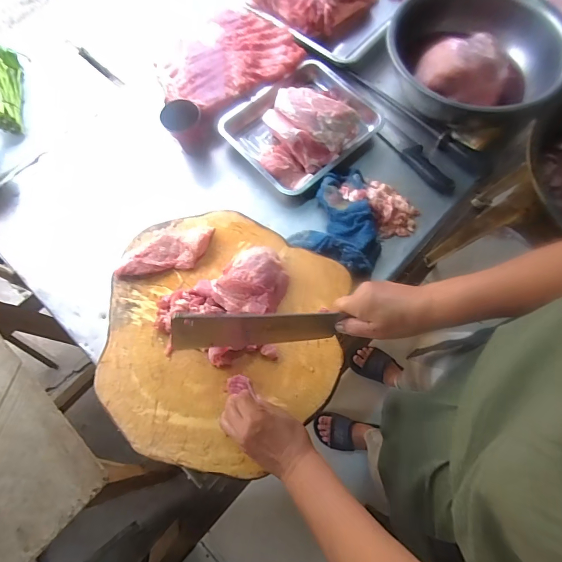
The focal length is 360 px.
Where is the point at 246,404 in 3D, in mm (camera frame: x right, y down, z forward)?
(-44, 159, 460)

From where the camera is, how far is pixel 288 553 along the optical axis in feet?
3.631

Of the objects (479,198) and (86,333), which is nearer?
(86,333)

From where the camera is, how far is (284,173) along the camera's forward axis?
76.5 centimetres

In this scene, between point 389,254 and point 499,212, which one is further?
point 499,212

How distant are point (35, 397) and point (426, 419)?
51.3cm

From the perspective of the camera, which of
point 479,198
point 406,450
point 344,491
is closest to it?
point 344,491

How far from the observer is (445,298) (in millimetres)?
414

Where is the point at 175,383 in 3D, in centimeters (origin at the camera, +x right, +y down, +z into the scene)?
(-15.8, 15.4, 54.0)

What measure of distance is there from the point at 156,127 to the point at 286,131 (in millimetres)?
325

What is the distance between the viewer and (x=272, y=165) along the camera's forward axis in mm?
762

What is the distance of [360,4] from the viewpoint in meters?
0.935

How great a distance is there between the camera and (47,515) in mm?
445

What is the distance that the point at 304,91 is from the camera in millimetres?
738

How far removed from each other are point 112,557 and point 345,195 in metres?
1.112

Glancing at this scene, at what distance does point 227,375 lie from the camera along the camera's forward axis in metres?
0.547

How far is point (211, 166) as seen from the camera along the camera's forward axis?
824 millimetres

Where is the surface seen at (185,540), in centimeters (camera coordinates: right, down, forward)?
(-29.3, 80.0, 110.5)

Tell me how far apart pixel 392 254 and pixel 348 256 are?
0.106m

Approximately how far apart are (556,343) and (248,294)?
0.395 metres

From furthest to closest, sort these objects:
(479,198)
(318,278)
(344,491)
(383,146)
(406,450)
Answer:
(479,198), (383,146), (318,278), (406,450), (344,491)

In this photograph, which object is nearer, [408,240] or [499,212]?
[408,240]

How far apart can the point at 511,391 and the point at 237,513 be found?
112.3 centimetres
